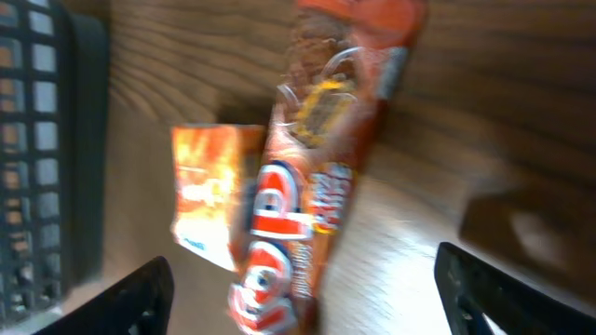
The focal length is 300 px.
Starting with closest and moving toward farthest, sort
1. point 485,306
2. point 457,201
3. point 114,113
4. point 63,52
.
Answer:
point 485,306
point 457,201
point 63,52
point 114,113

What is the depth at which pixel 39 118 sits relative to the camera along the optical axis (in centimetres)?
27.1

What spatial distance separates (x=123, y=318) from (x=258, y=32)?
14.2cm

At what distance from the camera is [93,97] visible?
301 mm

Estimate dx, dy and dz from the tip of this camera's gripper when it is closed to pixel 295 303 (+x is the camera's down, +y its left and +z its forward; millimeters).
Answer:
(30, 0, 46)

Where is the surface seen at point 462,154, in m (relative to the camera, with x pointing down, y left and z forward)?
(-0.004, -0.057, 0.102)

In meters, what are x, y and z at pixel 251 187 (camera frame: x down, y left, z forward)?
(0.010, 0.021, 0.148)

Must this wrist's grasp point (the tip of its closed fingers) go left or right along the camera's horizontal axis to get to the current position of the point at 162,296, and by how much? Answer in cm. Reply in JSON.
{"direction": "left", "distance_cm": 4.1}

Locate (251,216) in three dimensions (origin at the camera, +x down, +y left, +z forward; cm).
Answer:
(2.5, 2.1, 14.9)

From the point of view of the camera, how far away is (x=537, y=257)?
91mm

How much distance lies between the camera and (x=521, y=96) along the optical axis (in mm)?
90

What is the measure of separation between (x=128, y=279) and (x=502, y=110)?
11.9 cm

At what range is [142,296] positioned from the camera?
0.263ft

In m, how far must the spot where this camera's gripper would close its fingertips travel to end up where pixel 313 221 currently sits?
0.032

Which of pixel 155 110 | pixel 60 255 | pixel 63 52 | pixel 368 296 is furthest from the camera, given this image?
pixel 60 255

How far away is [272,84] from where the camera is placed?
0.158m

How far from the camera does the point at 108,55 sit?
0.986 feet

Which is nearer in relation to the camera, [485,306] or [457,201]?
[485,306]

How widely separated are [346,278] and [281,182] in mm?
53

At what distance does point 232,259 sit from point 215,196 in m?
0.031

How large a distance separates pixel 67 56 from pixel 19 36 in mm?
34

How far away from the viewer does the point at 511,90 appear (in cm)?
9.2

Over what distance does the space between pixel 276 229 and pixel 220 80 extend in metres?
0.106

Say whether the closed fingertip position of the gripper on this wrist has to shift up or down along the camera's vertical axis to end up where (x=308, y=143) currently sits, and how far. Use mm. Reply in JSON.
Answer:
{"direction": "up", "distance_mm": 44}

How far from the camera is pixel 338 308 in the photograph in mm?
141

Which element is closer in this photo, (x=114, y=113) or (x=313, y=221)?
(x=313, y=221)

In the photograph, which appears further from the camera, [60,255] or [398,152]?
[60,255]
